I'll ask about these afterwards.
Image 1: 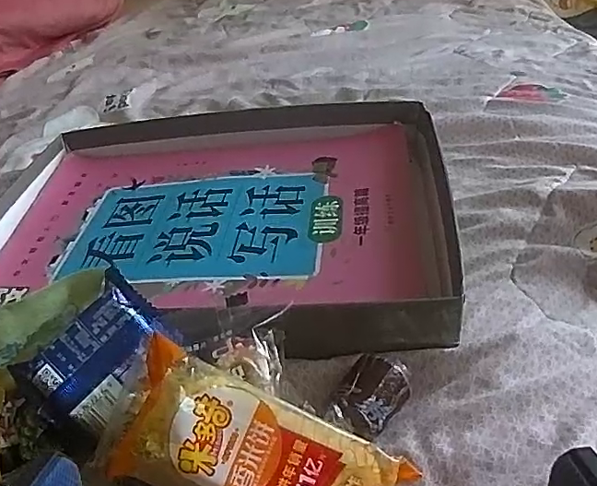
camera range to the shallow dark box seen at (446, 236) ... 11.2 inches
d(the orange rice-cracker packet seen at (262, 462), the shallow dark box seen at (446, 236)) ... 6.4 inches
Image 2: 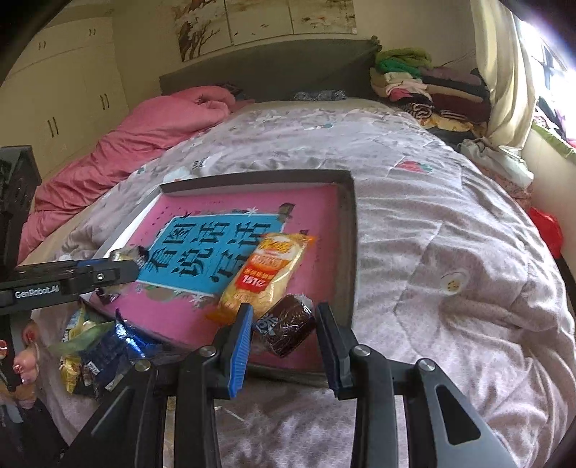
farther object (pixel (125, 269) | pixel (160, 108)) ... pixel (160, 108)
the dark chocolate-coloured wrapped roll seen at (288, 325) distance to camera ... 4.4 inches
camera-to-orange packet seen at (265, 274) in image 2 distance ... 6.2 inches
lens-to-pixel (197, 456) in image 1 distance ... 6.5 inches
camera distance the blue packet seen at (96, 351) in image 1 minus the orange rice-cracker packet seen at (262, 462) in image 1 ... 2.0 inches
